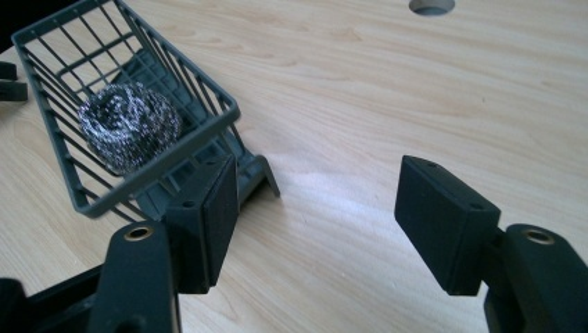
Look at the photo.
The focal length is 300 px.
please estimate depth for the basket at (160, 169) Approximately 0.146 meters
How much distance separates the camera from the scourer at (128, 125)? Approximately 0.194 meters
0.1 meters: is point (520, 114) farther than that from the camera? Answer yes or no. Yes
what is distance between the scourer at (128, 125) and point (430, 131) Approximately 0.228 meters
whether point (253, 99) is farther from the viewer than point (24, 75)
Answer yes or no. No
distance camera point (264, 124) Approximately 0.287 meters
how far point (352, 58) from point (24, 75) Approximately 0.458 meters
